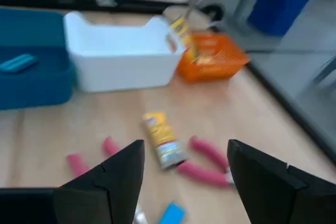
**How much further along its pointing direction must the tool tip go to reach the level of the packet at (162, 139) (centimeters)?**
17.4 centimetres

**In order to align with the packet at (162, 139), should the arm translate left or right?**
Left

